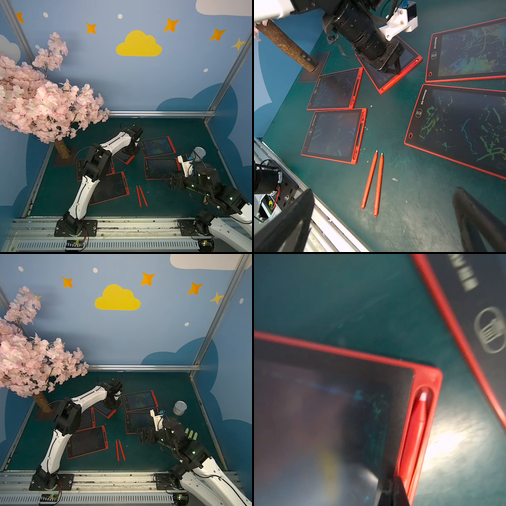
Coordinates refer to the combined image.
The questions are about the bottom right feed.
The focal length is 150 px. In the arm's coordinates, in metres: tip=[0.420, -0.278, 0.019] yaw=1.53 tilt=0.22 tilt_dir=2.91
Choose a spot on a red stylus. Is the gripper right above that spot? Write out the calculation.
Red stylus: at (416, 429)
Where the gripper would land: (393, 478)
Offset right in the image ≈ 0.013 m
Offset up in the image ≈ 0.033 m
Image right, in the arm's axes = (cos(yaw), sin(yaw)) = (cos(1.53), sin(1.53)) = (0.041, 0.999)
Image up, in the arm's axes = (-sin(yaw), cos(yaw)) = (-0.999, 0.041)
Move = offset right × image right + offset up × image up = 0.013 × (0.041, 0.999) + 0.033 × (-0.999, 0.041) = (-0.032, 0.014) m
Target = tip + move = (0.420, -0.278) + (-0.032, 0.014) = (0.388, -0.264) m
Length of the move = √((-0.032)² + 0.014²) = 0.035 m
Lined up (within 0.02 m)? 0.035 ≥ 0.02, so no
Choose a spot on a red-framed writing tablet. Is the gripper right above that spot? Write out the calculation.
Red-framed writing tablet: at (283, 425)
Where the gripper would land: (393, 478)
Offset right in the image ≈ -0.060 m
Offset up in the image ≈ 0.037 m
Image right, in the arm's axes = (cos(yaw), sin(yaw)) = (cos(1.53), sin(1.53)) = (0.041, 0.999)
Image up, in the arm's axes = (-sin(yaw), cos(yaw)) = (-0.999, 0.041)
Move = offset right × image right + offset up × image up = -0.060 × (0.041, 0.999) + 0.037 × (-0.999, 0.041) = (-0.039, -0.058) m
Target = tip + move = (0.420, -0.278) + (-0.039, -0.058) = (0.381, -0.336) m
Length of the move = √((-0.039)² + (-0.058)²) = 0.070 m
Lined up (within 0.02 m)? 0.070 ≥ 0.02, so no
